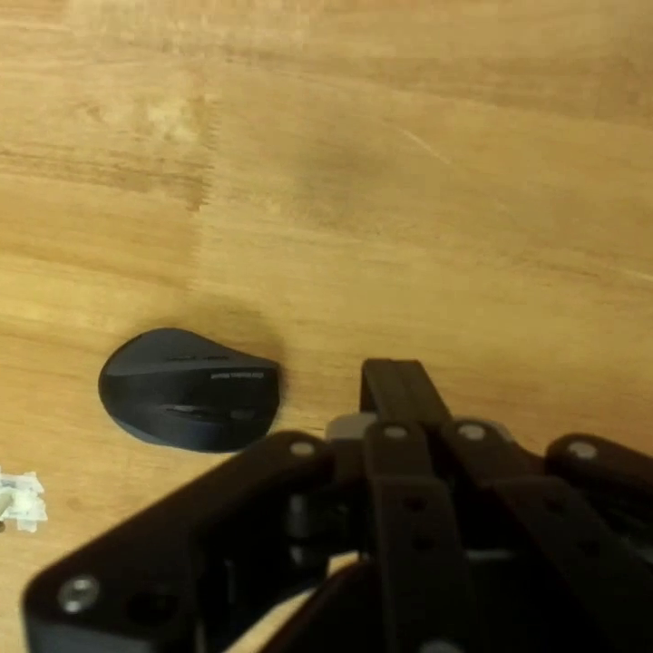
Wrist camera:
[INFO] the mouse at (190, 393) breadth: 6.3 centimetres
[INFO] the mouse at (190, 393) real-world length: 10.1 centimetres
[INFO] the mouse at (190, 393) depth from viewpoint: 35.9 centimetres
